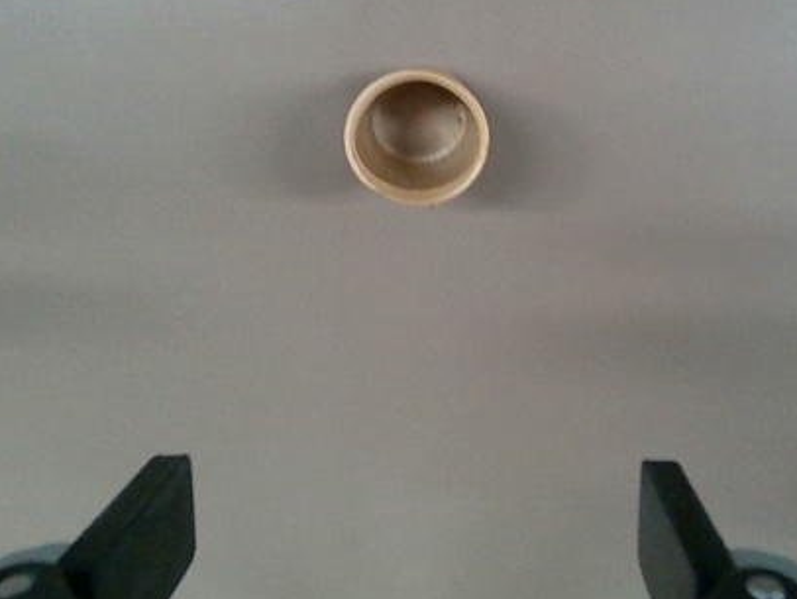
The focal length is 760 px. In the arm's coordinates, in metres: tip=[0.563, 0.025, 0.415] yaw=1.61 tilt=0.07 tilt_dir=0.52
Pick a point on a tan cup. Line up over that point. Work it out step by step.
Tan cup: pixel (415, 138)
Where the gripper would land: (434, 180)
Gap right in the image ≈ -0.013 m
Gap up in the image ≈ 0.033 m
Image right, in the arm's axes = (cos(yaw), sin(yaw)) = (cos(1.61), sin(1.61)) = (-0.039, 0.999)
Image up, in the arm's axes = (-sin(yaw), cos(yaw)) = (-0.999, -0.039)
Move = gap right × image right + gap up × image up = -0.013 × (-0.039, 0.999) + 0.033 × (-0.999, -0.039) = (-0.032, -0.014) m
Goal = tip + move = (0.563, 0.025) + (-0.032, -0.014) = (0.531, 0.011) m
Length of the move = √((-0.032)² + (-0.014)²) = 0.035 m
Lined up before moving (within 0.02 m)? 0.035 ≥ 0.02, so no
